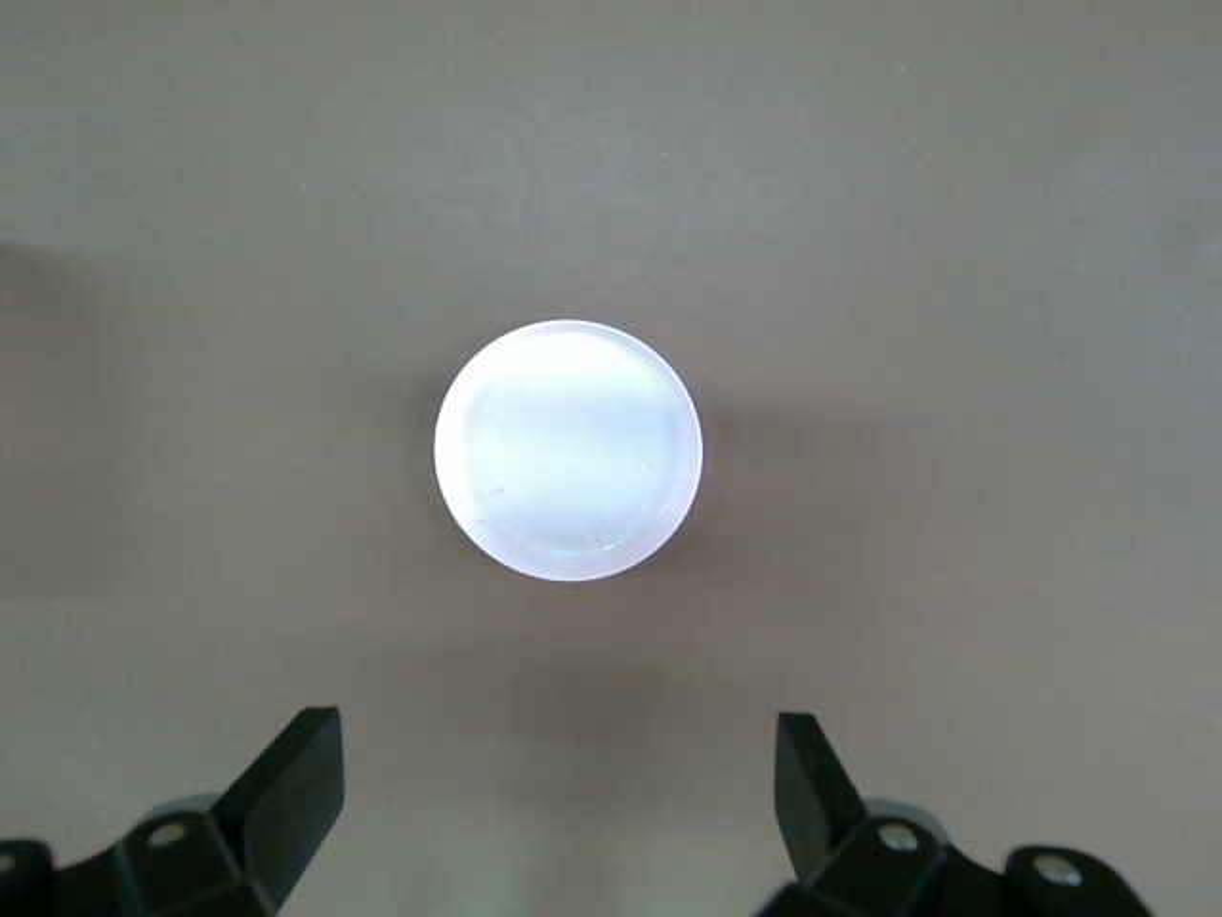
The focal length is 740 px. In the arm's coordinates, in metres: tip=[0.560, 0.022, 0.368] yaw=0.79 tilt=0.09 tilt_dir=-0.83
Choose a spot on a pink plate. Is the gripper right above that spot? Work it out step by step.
Pink plate: at (569, 449)
Where the gripper would land: (597, 439)
Gap right in the image: about -0.019 m
Gap up in the image: about -0.008 m
Image right, in the arm's axes = (cos(yaw), sin(yaw)) = (cos(0.79), sin(0.79)) = (0.704, 0.710)
Image up, in the arm's axes = (-sin(yaw), cos(yaw)) = (-0.710, 0.704)
Move = gap right * image right + gap up * image up = -0.019 * (0.704, 0.710) + (-0.008) * (-0.710, 0.704) = (-0.008, -0.019) m
New position = tip + move = (0.560, 0.022) + (-0.008, -0.019) = (0.552, 0.003) m
Length of the move = sqrt((-0.008)^2 + (-0.019)^2) = 0.021 m
Lined up (within 0.02 m)? 0.021 >= 0.02, so no
